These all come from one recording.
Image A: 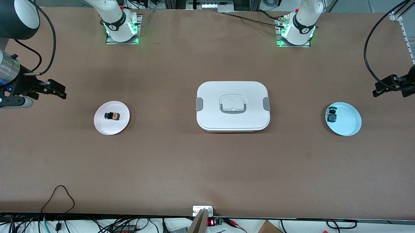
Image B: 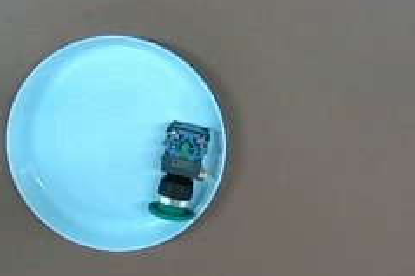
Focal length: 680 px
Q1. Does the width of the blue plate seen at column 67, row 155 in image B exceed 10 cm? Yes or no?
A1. yes

